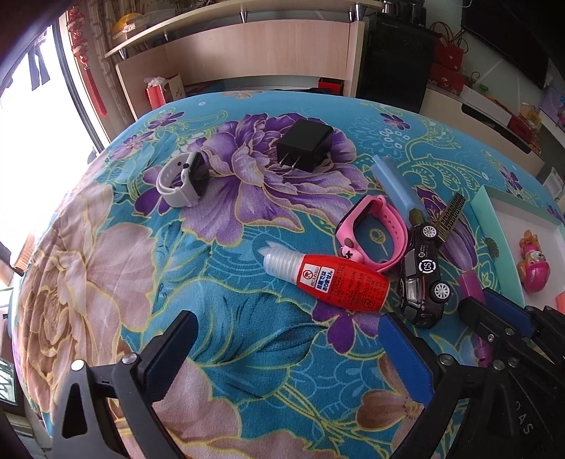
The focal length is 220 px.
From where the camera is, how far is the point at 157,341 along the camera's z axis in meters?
0.077

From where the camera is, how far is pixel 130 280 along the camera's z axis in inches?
5.26

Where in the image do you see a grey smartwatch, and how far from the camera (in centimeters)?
(184, 180), 15.7 centimeters

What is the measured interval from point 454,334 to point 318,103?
33.1 cm

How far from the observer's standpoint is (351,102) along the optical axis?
0.902 ft

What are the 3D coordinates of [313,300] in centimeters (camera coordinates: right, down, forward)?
(1.6, 3.1, 12.9)

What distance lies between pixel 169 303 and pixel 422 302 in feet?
0.511

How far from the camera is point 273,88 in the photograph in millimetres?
1222

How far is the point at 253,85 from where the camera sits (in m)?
1.228

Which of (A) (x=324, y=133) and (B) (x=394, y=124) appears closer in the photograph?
(A) (x=324, y=133)

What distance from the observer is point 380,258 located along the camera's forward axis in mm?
146

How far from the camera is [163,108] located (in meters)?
0.314

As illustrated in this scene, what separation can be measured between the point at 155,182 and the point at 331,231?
179 millimetres

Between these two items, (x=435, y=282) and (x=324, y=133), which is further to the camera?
(x=324, y=133)

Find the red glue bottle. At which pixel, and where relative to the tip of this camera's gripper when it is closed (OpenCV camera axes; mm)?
[332,279], offset (25, -18, -15)

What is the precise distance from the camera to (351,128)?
0.760 ft

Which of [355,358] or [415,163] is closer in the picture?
[355,358]

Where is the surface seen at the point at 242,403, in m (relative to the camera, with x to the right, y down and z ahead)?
(-0.024, 0.086, 0.096)

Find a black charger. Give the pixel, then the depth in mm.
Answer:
(305,145), 178 mm

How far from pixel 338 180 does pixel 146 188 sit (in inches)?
7.47
